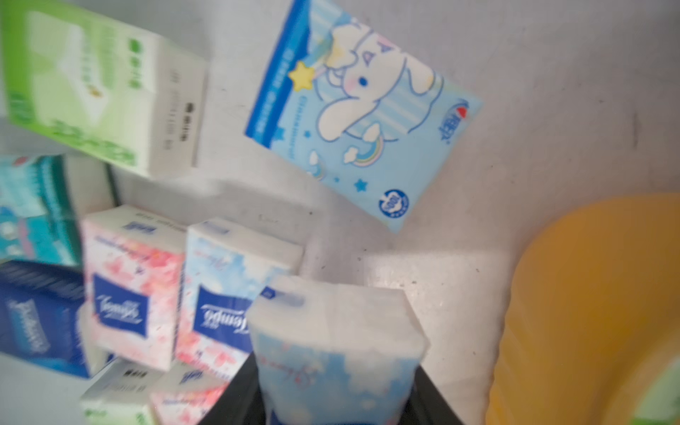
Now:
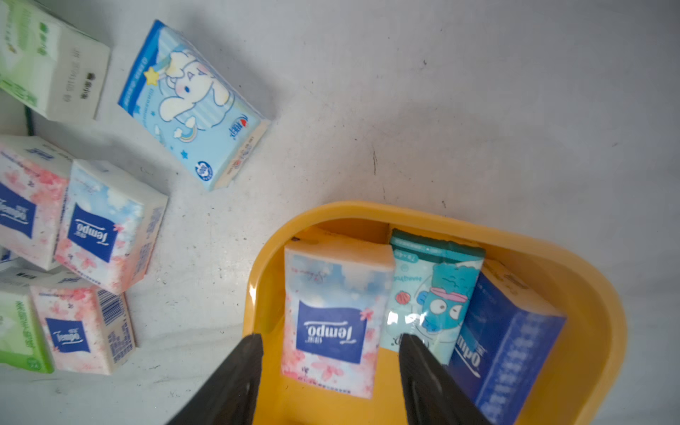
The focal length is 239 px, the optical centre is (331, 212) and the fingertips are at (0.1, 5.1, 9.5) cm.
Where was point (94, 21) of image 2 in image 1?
[183, 30]
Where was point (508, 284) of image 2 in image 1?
out of view
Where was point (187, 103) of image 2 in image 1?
[365, 103]
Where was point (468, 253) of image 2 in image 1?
out of view
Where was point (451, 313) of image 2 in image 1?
out of view
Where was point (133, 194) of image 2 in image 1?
[273, 256]
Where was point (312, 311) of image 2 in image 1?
out of view
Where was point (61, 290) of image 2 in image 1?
[190, 393]
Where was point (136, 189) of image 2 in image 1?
[272, 248]
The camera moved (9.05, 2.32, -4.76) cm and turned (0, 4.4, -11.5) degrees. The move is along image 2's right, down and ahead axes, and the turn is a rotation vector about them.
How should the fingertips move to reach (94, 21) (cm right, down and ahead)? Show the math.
Match in image 1: (183, 30)
Lens distortion: small
Corrected for the turn = (183, 30) rotated by (0, -4.4, 11.5) degrees = (199, -7)
Shift in x = 199 − 94 = 105 px
Pixels from centre = 199 − 331 = -132 px
Depth = (focal length × move right − pixels from centre × move ahead) ÷ shift = (239 × 9.05 − (-132) × (-4.76)) ÷ 105 = (2162.95 − 628.32) ÷ 105 = 1534.63 ÷ 105 = 14.6 cm
Right of the camera ≈ -14.6 cm
Down from the camera ≈ -10.9 cm
From the fingertips = (right, down, depth) − fingertips = (-14.6, -10.9, 14.6) − (0.1, 5.1, 9.5) = (-14.7, -16.0, 5.1) cm
If I closed now, would that point be between the fingertips? no
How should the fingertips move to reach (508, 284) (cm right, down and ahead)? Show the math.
Match in image 1: out of view, so can't triangulate
Depth ≈ 12.5 cm
Right of the camera ≈ 9.3 cm
Down from the camera ≈ 3.5 cm
From the fingertips = (right, down, depth) − fingertips = (9.3, 3.5, 12.5) − (0.1, 5.1, 9.5) = (9.2, -1.6, 3.0) cm
If I closed now, would that point be between the fingertips? no
